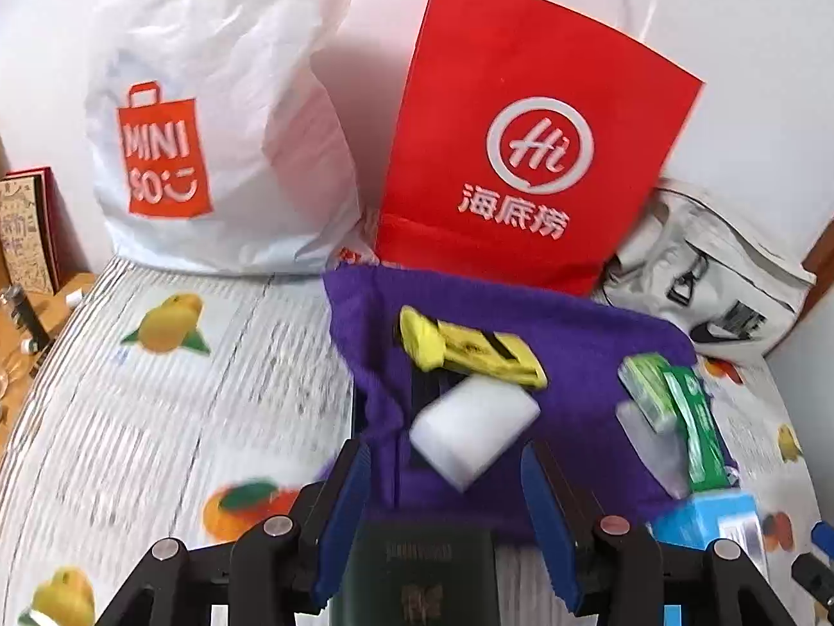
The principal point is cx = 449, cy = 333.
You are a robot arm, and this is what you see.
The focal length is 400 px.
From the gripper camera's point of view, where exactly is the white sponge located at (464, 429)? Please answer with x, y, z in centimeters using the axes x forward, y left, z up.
(24.2, -1.2, -5.0)

